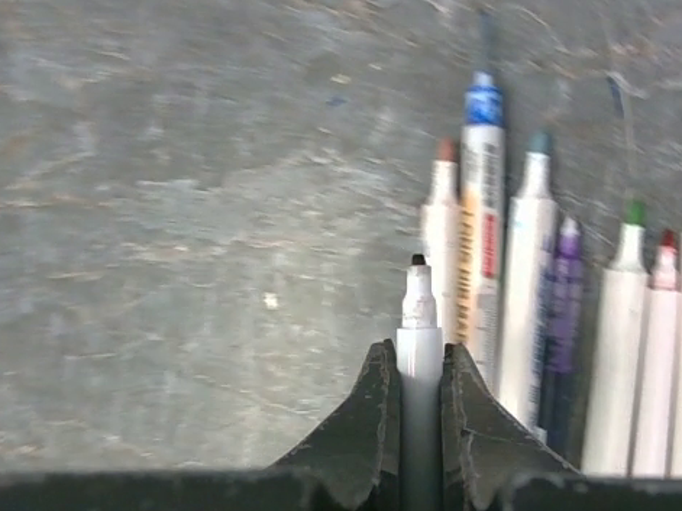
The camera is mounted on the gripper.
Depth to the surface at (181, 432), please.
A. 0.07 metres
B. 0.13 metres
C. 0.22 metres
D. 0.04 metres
C. 0.22 metres
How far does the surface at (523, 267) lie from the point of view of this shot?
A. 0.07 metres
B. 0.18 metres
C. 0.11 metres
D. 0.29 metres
B. 0.18 metres
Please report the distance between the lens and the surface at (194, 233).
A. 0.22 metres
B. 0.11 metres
A. 0.22 metres
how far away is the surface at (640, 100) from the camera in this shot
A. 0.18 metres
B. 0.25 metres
A. 0.18 metres
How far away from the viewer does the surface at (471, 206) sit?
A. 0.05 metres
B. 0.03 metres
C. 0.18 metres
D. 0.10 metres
C. 0.18 metres
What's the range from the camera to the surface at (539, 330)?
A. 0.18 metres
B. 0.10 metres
A. 0.18 metres
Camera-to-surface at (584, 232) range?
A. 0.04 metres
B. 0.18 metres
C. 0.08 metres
B. 0.18 metres
